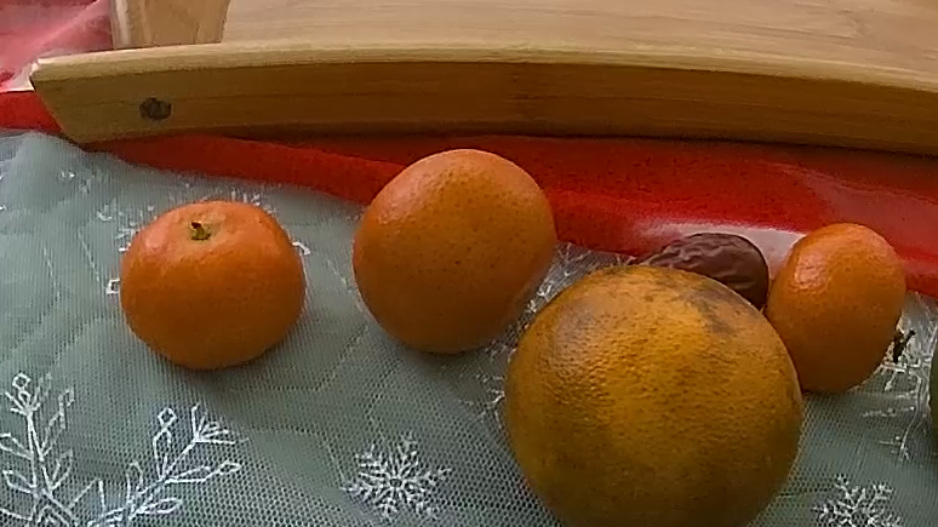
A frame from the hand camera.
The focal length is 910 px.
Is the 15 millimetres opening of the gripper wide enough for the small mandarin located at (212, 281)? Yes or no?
no
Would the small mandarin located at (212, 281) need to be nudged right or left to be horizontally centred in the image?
right
